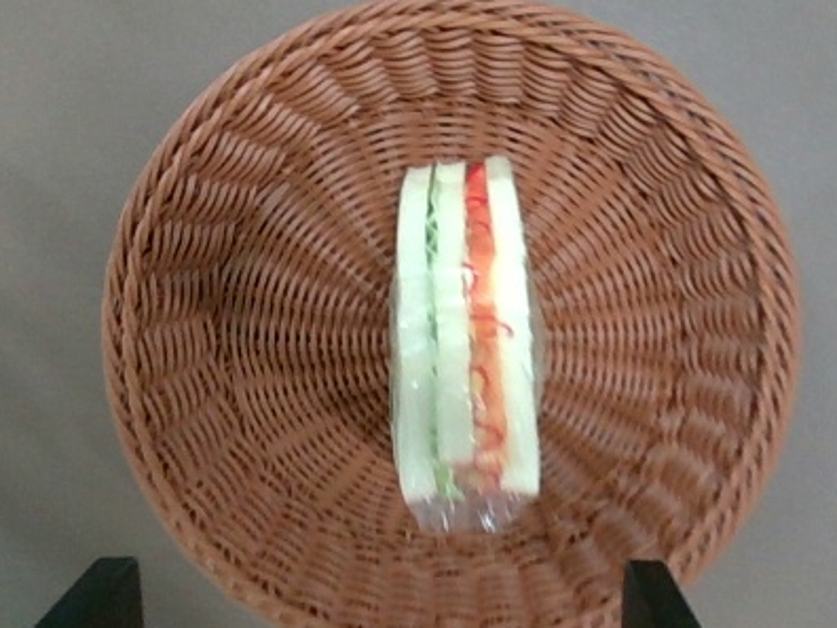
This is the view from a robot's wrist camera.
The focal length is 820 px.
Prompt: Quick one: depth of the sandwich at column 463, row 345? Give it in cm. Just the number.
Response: 30.2

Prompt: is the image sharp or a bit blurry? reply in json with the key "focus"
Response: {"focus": "a bit blurry"}

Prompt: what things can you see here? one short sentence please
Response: there's a wrapped sandwich in a round woven brown basket on a grey surface, with two dark gripper tips at the bottom edge.

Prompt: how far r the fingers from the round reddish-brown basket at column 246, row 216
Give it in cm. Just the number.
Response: 24.9

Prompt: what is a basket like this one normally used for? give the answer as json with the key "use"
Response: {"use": "holding or carrying things like bread, fruit or snacks"}

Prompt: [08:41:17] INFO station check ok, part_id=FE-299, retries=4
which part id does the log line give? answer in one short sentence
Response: the part id in the log line is FE-299.

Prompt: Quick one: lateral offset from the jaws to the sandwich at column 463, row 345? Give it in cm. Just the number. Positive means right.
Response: +1.8

